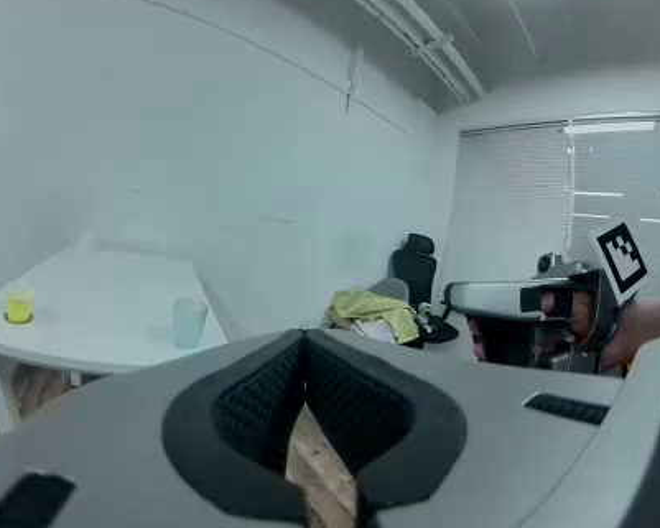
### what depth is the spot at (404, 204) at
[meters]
2.286 m.

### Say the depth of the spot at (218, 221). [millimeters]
Depth: 1272 mm.

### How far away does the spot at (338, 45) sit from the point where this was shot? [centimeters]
It's about 143.9 cm away.

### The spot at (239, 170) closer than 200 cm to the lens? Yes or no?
Yes

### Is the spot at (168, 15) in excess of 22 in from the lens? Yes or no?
Yes

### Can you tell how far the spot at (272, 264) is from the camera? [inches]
The spot at (272, 264) sits about 61.4 in away.

